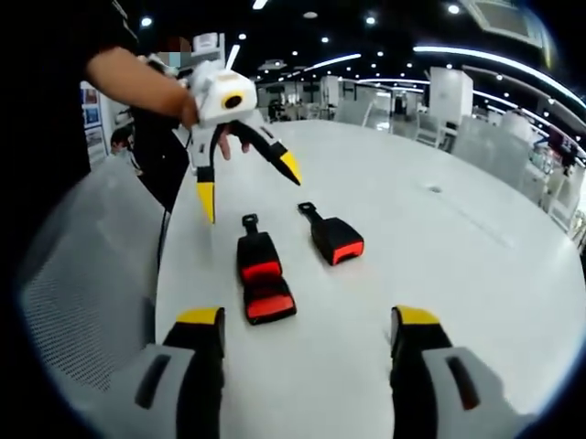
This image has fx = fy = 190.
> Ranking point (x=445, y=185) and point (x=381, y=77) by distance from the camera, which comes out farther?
Point (x=381, y=77)
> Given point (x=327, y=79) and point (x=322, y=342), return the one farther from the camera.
Point (x=327, y=79)
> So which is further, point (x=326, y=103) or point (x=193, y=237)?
Point (x=326, y=103)
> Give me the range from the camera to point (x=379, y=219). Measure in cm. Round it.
32 centimeters
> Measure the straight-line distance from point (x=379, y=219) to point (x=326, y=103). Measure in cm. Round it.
564 centimeters
